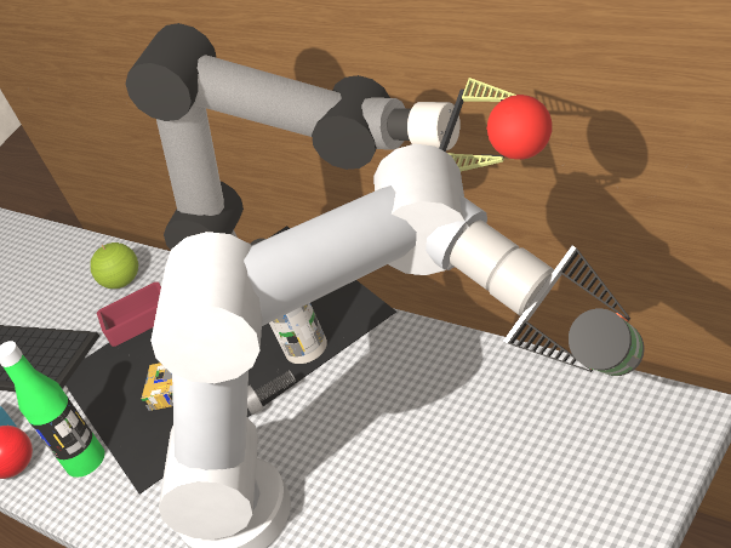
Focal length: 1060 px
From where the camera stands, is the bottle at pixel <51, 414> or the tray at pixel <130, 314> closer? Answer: the bottle
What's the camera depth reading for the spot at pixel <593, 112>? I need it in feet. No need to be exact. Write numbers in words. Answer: five feet
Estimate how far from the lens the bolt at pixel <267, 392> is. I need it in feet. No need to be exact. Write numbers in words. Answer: five feet
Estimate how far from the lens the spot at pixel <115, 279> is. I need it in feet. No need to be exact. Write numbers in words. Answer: six feet
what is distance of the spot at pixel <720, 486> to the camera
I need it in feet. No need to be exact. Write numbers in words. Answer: seven feet
